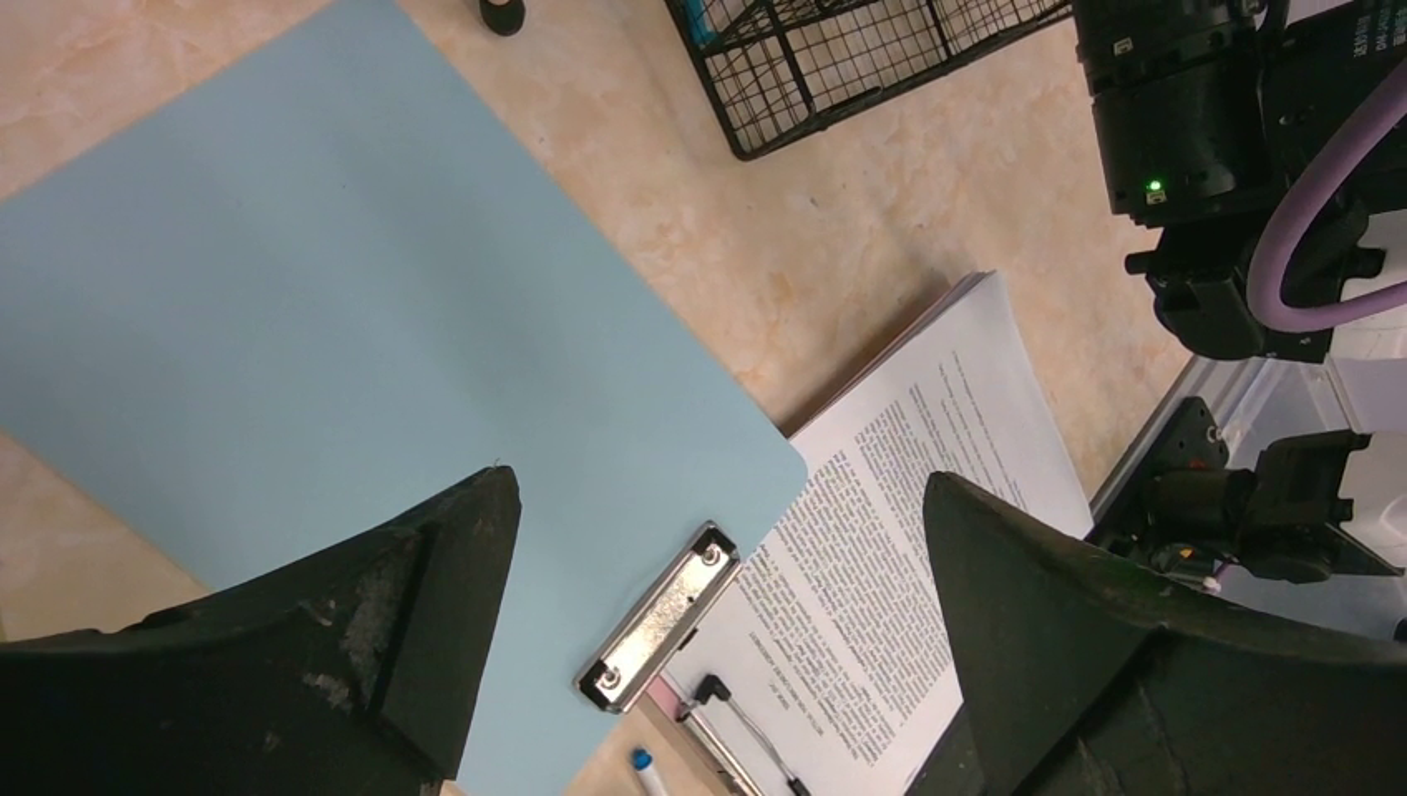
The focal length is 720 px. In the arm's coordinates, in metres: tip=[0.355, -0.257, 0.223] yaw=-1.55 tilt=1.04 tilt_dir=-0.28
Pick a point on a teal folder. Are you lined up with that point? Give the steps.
Teal folder: pixel (324, 314)
Where the gripper would land, going straight down: (514, 479)
Error right in the picture ~ -0.081 m
Error up in the picture ~ 0.069 m
Picture right, in the arm's axes = (cos(yaw), sin(yaw)) = (cos(-1.55), sin(-1.55)) = (0.021, -1.000)
Picture up, in the arm's axes = (-sin(yaw), cos(yaw)) = (1.000, 0.021)
Move = error right * picture right + error up * picture up = -0.081 * (0.021, -1.000) + 0.069 * (1.000, 0.021) = (0.067, 0.082) m
New position = tip + move = (0.355, -0.257) + (0.067, 0.082) = (0.422, -0.175) m
Length of the move = sqrt(0.067**2 + 0.082**2) = 0.106 m
Lined up (within 0.02 m)? 0.106 >= 0.02, so no
